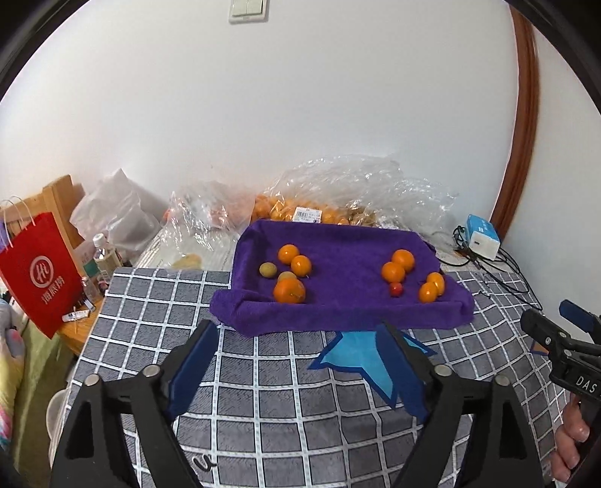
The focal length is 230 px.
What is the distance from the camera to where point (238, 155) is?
518 mm

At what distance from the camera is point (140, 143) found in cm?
47.5

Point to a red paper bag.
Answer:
(40, 273)

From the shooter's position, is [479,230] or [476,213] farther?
[476,213]

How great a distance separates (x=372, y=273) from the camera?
1.223 ft

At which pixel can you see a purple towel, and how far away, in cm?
(338, 312), 26.6 cm

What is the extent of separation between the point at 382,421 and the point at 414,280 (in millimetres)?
250

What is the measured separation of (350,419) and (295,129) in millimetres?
539

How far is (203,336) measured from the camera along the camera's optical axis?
0.090 m

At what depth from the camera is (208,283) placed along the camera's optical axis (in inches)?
12.70

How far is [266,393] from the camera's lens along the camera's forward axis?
20.3cm

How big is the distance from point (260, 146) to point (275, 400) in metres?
0.503

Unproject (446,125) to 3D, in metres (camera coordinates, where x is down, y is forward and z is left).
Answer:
(-0.316, 0.457, -0.375)

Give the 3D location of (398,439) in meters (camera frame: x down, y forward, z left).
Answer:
(0.196, 0.156, -0.102)

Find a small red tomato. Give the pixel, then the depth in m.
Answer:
(395, 289), 0.324 m

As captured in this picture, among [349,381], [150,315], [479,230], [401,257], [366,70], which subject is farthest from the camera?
[479,230]

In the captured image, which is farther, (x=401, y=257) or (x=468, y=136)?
(x=468, y=136)

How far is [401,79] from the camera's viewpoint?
40.7cm

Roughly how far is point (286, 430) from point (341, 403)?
2.52 inches

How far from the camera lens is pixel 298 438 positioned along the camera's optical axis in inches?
6.30
